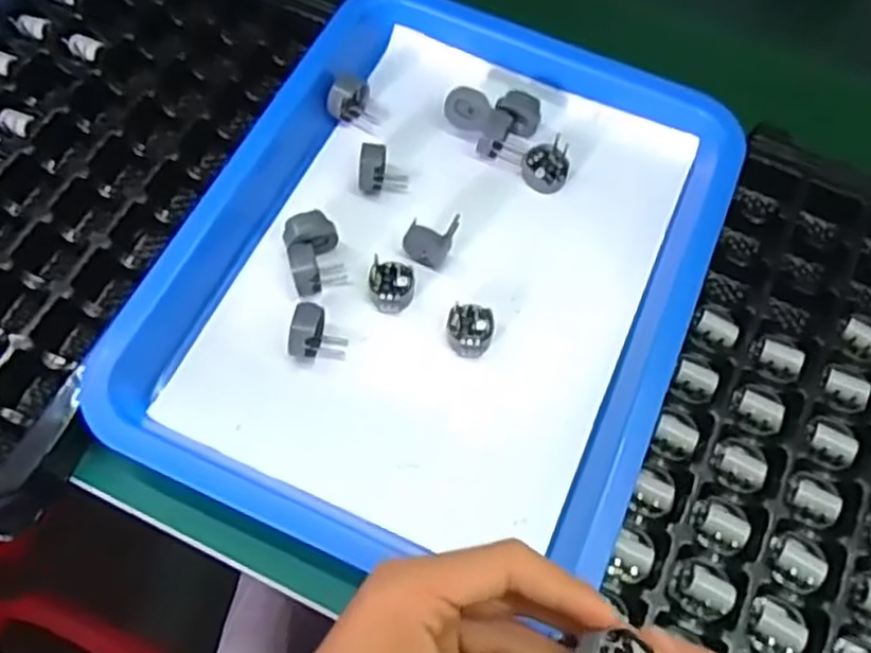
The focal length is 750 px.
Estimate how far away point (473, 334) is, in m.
0.40
